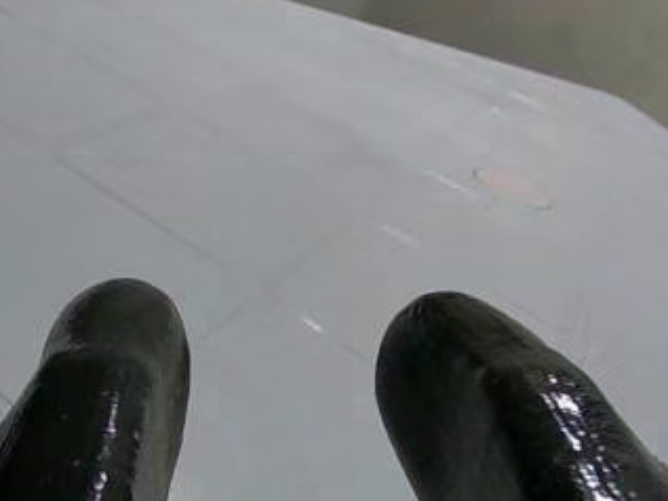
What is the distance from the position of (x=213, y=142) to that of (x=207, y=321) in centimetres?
16.8

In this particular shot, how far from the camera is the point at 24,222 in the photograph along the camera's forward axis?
288 mm

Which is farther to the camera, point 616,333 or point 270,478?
point 616,333

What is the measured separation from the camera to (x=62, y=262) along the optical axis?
0.898ft

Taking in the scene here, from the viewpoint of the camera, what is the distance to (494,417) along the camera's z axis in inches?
3.07

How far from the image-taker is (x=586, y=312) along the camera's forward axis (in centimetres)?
40.5

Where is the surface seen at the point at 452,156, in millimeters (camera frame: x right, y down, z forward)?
(73, -59, 554)

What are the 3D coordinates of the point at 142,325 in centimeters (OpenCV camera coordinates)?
(-2.1, 0.8, 9.3)

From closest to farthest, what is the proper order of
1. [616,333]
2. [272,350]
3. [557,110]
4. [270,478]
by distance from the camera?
[270,478] → [272,350] → [616,333] → [557,110]

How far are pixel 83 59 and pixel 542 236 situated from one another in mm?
272

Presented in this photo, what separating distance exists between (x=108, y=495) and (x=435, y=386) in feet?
0.134

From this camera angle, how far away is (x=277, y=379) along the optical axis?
26.3 cm

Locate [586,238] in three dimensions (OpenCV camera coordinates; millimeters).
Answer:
(142, -6, 506)

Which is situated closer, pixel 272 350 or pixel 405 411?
pixel 405 411

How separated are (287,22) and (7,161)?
45.3 cm

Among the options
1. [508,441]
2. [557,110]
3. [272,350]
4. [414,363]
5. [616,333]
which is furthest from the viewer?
[557,110]

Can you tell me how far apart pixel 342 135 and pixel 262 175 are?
0.112 m

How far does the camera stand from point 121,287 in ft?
0.337

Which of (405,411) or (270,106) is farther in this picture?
(270,106)

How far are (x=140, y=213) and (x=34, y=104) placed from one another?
0.336 ft

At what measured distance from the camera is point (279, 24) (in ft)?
2.387

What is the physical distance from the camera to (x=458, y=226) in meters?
0.445

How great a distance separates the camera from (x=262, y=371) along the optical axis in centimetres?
26.4
